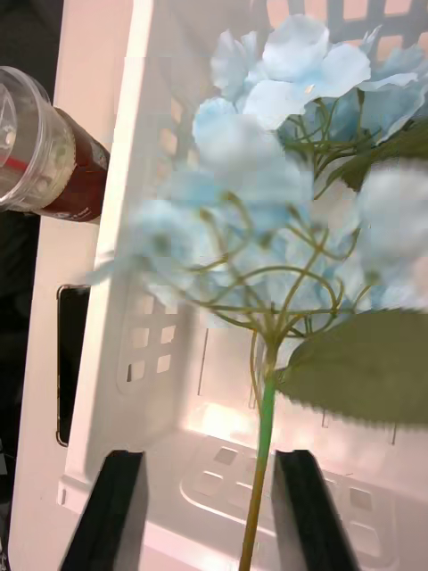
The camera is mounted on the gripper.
20 cm: is the spot at column 374, row 240 farther than that from the camera? (Y/N)
Answer:
Y
Quick one: depth of the spot at column 176, row 169?
Answer:
26.1 cm
Please compute the straight-line distance between the spot at column 383, row 541 and the spot at column 374, row 240.
Answer:
18.8 cm
Depth reading at the spot at column 399, row 458?
Answer:
25.4 cm
How far off is the spot at column 383, row 541 from whoever took this picture?
Answer:
20.6 cm
depth of the spot at column 190, row 62
Answer:
25.2 cm
73 cm: is the spot at column 172, row 318 farther than that from the camera? (Y/N)
Answer:
N
Estimate how far from the lens the spot at column 213, row 326 is.
Answer:
29.4 cm
